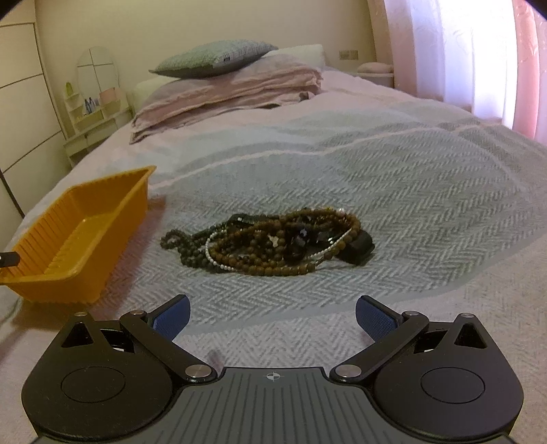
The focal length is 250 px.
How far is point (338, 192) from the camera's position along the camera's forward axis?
1.058 ft

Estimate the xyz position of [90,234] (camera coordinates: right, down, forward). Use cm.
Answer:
(-30.0, -0.2, 34.8)

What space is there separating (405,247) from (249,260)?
0.516 ft

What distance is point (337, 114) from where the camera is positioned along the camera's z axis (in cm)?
56.3

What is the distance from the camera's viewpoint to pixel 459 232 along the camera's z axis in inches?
8.34

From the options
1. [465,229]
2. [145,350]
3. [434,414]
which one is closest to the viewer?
[434,414]

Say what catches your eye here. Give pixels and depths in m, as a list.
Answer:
- small dressing shelf (93,115): 1.581 m
- grey pillow (218,61): 0.729 m
- grey herringbone cover (427,191): 0.265 m

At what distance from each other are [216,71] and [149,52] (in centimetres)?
135.9

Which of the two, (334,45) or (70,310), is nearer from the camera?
(70,310)

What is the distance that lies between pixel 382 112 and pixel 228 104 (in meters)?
0.552

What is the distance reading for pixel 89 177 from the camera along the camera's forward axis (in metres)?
0.626

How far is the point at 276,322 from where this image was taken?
18.0cm

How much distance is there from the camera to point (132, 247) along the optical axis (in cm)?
31.1

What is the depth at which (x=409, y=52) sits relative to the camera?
3.931 feet

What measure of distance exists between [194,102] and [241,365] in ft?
2.993

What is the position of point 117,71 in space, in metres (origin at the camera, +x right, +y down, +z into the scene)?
(-1.272, -1.363, 1.499)

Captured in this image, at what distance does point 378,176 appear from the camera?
32.5 centimetres

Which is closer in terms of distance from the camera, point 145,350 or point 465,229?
point 145,350
